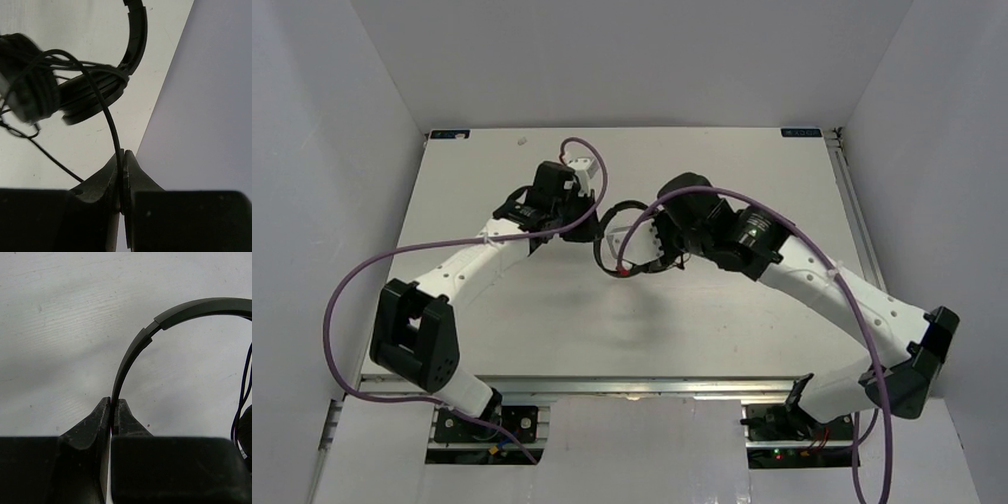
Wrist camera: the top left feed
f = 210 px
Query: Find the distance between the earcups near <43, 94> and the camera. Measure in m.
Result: Approx. 0.153 m.
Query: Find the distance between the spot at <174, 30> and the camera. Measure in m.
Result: Approx. 0.567 m.
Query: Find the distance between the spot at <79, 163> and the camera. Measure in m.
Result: Approx. 0.558 m.
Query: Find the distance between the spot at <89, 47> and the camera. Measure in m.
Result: Approx. 0.402 m.
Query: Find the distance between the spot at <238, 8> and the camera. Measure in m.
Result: Approx. 0.507 m.
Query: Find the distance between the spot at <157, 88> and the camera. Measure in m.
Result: Approx. 0.653 m.
